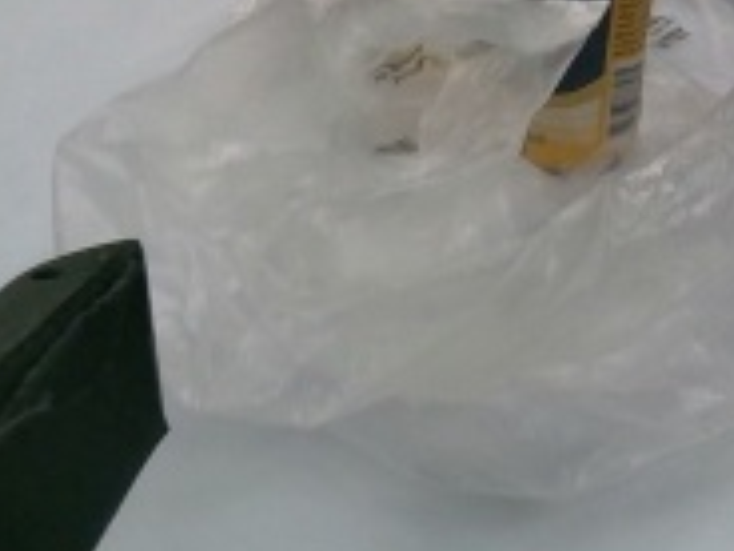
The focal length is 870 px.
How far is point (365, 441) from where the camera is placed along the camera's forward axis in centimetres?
21.0

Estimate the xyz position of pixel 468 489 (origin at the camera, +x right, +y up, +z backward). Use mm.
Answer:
(24, -49, -201)

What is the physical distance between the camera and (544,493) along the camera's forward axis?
20.0 cm

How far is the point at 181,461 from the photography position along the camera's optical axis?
20.8 centimetres

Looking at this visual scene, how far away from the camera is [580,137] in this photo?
27.1 centimetres

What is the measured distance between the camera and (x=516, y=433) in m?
0.202

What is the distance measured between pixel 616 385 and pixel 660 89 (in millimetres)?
138

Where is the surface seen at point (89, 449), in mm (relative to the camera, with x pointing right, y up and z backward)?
(-24, -15, -81)

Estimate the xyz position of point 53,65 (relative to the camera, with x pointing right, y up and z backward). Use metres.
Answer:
(-0.117, 0.079, -0.334)

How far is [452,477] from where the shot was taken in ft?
0.667

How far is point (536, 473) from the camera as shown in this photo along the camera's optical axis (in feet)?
0.660

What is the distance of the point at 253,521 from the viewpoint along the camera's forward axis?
197 mm

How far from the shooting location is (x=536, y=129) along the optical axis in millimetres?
269

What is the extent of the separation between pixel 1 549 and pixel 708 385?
0.589 ft
